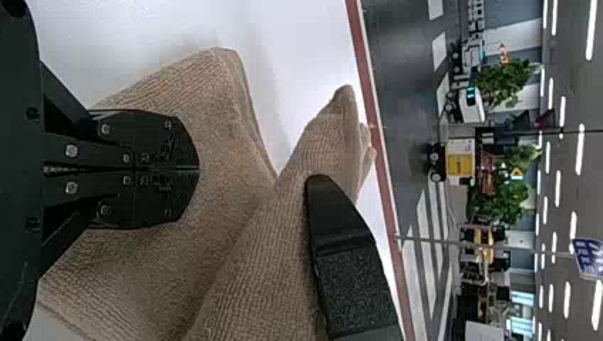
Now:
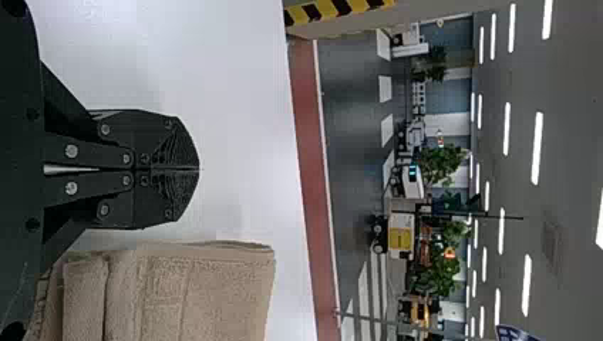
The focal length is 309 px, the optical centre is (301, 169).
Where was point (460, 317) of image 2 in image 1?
[528, 245]
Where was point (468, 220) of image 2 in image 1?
[538, 144]
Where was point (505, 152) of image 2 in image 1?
[588, 56]
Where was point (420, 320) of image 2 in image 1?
[484, 246]
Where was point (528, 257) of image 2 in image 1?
out of view
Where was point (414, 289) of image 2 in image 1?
[476, 219]
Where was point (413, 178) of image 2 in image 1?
[471, 101]
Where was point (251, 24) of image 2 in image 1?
out of view
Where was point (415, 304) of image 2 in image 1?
[479, 232]
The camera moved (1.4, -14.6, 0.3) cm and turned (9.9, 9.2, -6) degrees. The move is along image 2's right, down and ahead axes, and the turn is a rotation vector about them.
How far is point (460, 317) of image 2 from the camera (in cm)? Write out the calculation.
In image 1: (528, 245)
Lens distortion: small
Without the rotation = (528, 245) rotated by (-9.9, -9.2, 6) degrees = (459, 315)
Parallax in y = 315 - 317 = -2 px, too small to triangulate
Estimated depth ~ 1183.4 cm
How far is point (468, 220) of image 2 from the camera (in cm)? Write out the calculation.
In image 1: (538, 144)
Lens distortion: small
Without the rotation = (538, 144) rotated by (-9.9, -9.2, 6) degrees = (467, 218)
Parallax in y = 218 - 220 = -2 px, too small to triangulate
Estimated depth ~ 1209.6 cm
